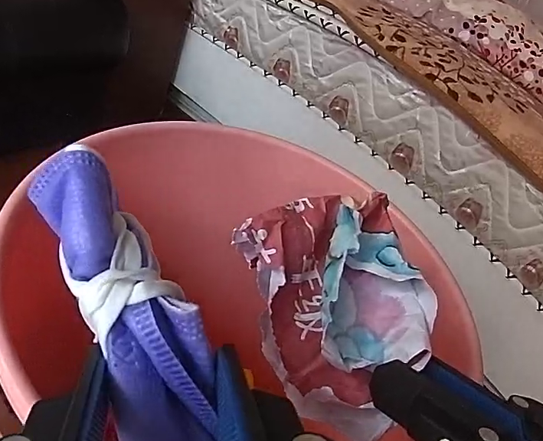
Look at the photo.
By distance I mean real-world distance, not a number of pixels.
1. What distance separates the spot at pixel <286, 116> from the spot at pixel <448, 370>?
approximately 86.9 cm
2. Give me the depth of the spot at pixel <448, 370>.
approximately 15.2 cm
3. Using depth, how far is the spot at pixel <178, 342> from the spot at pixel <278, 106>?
approximately 91.3 cm
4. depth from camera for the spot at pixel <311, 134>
approximately 95.1 cm
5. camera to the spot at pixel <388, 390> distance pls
approximately 14.9 cm
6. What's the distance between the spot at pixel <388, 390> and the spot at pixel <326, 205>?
approximately 8.2 cm
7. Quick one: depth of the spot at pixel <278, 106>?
approximately 98.4 cm
